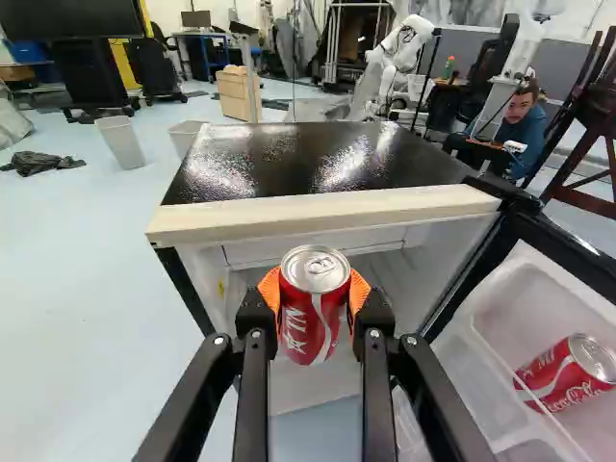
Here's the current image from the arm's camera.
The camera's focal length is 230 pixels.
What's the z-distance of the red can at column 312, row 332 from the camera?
around 0.6ft

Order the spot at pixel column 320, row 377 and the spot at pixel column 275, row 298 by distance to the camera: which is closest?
the spot at pixel column 275, row 298

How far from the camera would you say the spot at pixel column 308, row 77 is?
around 23.0ft

